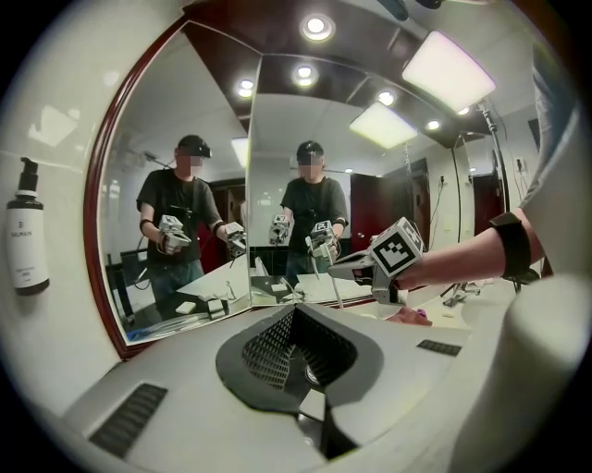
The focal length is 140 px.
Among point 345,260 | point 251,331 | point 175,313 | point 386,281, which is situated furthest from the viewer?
point 175,313

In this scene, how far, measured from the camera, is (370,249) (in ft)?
0.723

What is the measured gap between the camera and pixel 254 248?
1804mm

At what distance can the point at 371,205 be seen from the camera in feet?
5.968

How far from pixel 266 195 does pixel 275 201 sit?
140mm

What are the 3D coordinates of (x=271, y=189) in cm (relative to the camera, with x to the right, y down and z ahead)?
(-27.4, -59.3, 179.7)

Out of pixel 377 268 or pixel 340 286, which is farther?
pixel 340 286

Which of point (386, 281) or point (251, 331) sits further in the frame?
point (386, 281)

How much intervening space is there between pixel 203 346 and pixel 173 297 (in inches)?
35.02

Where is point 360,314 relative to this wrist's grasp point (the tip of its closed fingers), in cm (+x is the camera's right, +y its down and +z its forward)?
(24.4, 24.5, 33.4)

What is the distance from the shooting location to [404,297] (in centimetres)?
22.5

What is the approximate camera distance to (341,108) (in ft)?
2.951

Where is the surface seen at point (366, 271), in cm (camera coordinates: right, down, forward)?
(14.3, 7.1, 24.4)

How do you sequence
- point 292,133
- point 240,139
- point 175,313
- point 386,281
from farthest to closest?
point 292,133 > point 240,139 > point 175,313 > point 386,281

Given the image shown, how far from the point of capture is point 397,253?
194 millimetres

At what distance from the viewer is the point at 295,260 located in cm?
110.6

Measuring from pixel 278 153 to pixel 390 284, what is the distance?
1977mm

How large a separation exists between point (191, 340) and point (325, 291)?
0.817 m

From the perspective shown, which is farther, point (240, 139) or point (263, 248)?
point (263, 248)

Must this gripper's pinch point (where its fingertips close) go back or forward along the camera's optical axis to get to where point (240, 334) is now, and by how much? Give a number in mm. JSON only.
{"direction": "back", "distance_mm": 48}

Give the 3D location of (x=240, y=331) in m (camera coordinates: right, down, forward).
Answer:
(-0.029, 0.054, 0.066)

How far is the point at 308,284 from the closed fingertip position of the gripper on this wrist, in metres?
0.827

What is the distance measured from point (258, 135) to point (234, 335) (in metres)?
1.746

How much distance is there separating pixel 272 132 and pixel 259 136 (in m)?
0.158

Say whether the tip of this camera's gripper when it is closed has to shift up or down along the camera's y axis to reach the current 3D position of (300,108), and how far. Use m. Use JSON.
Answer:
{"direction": "up", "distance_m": 1.123}

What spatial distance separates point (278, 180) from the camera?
1804mm

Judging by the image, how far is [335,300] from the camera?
0.436 m
